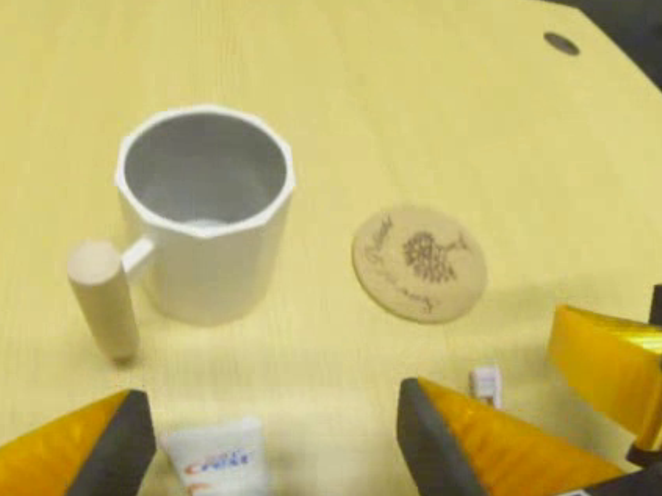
<question>Please report the distance between the lens and the coaster at (420, 263).</question>
<answer>The distance from the camera to the coaster at (420, 263) is 0.278 metres.</answer>
<question>Is it the case that the surface at (213, 410) is closer to the camera than the surface at (554, 254)? Reply YES or NO.</question>
<answer>YES</answer>
<question>I want to know how far the surface at (644, 143) is from the camera.</question>
<answer>The z-distance from the camera to the surface at (644, 143) is 0.446 metres.</answer>
<question>Find the depth of the surface at (72, 176).</question>
<answer>Looking through the camera, the surface at (72, 176) is about 0.267 metres away.</answer>
<question>What depth would a depth sensor at the camera report for the surface at (445, 346)?</question>
<answer>Along the camera's viewing axis, the surface at (445, 346) is 0.248 metres out.</answer>
<question>From the camera, how far is the surface at (310, 71)?</question>
<answer>The surface at (310, 71) sits 0.393 metres from the camera.</answer>
<question>What's the depth of the surface at (546, 100) in this frame?</question>
<answer>From the lens, the surface at (546, 100) is about 0.448 metres away.</answer>
